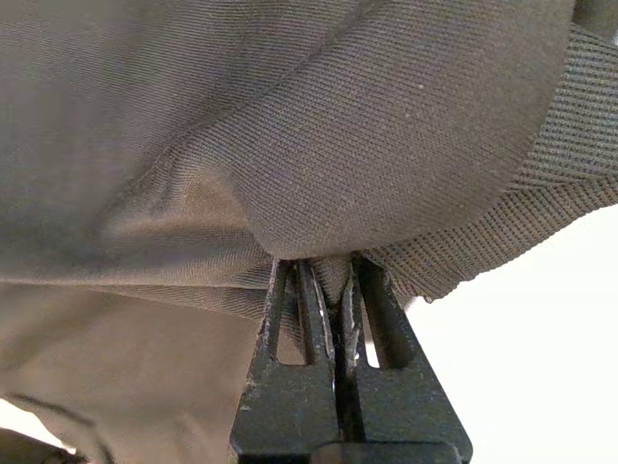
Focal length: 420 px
What distance is the spot at [82, 221] from the camera at? Answer: Its depth is about 17.9 centimetres.
What distance is the spot at [114, 150] from the camera at? Answer: Its depth is about 16.3 centimetres.
What distance is the spot at [220, 31] from the camera at? Answer: Its depth is about 14.0 centimetres.
What distance is the spot at [69, 171] from the camera at? Answer: Its depth is about 17.2 centimetres.
What distance is the spot at [92, 341] from the camera at? Answer: Its depth is about 22.5 centimetres.
What distance is the spot at [92, 135] from the camera at? Answer: Its depth is about 16.4 centimetres.
Could you estimate how far the spot at [67, 75] is from the camera? Answer: The depth is 15.7 centimetres.
Report the point-to-point distance between the spot at [114, 150] and the spot at [67, 75]. Answer: I get 3.3 centimetres.
